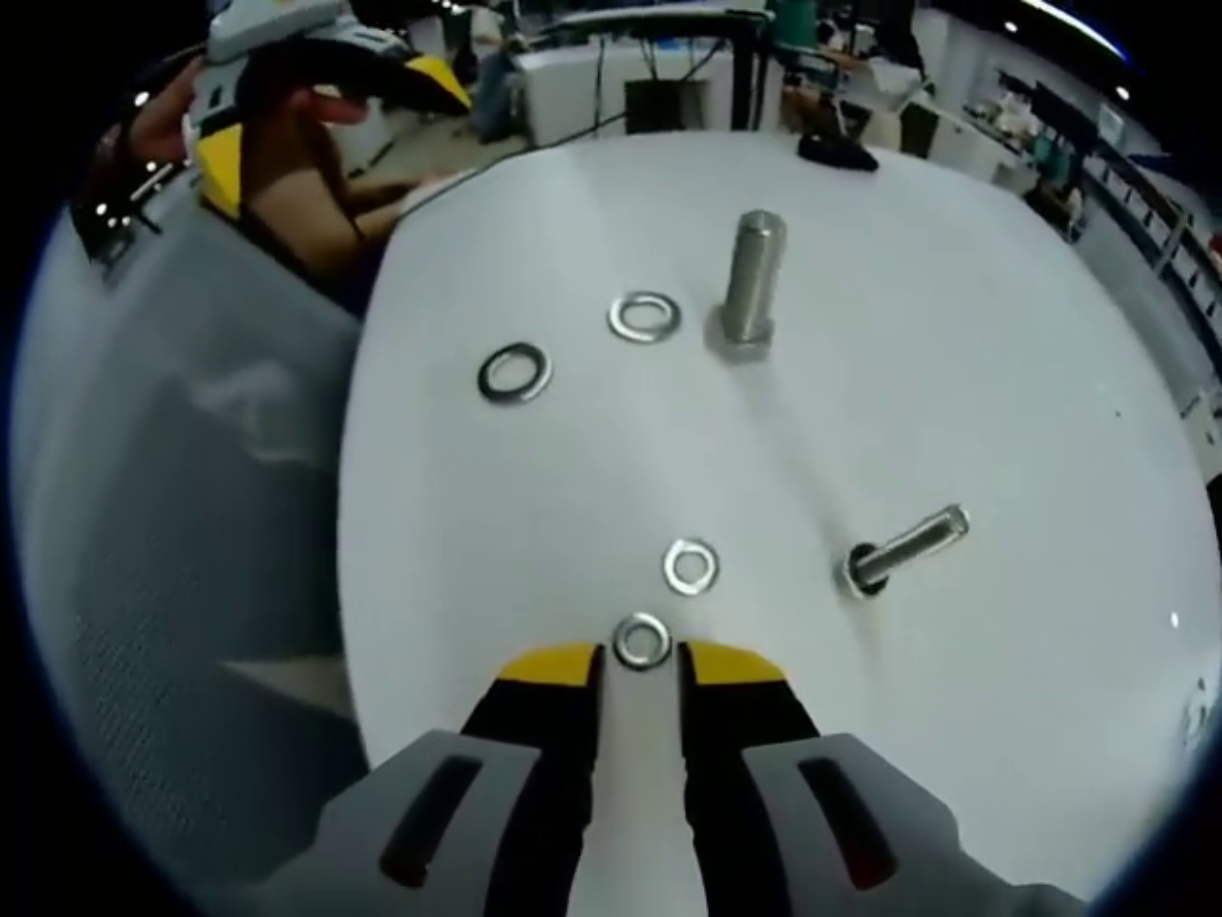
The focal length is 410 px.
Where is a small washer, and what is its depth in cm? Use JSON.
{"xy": [638, 621], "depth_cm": 12.8}
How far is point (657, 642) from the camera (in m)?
0.12
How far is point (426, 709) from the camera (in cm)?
11.5
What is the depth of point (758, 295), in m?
0.15
